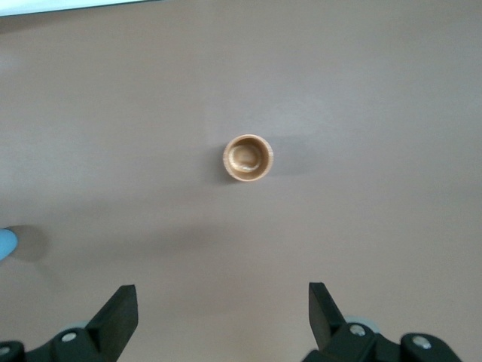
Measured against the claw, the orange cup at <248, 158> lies right.
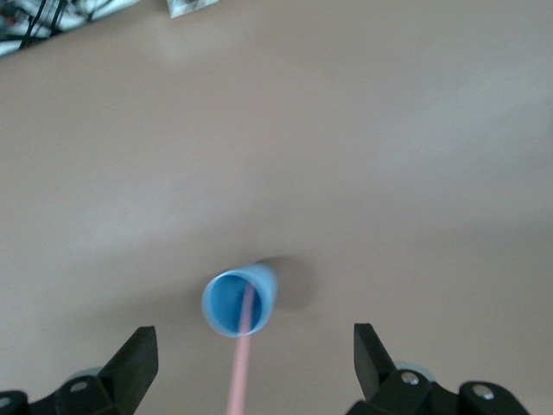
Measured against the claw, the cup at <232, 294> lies left.
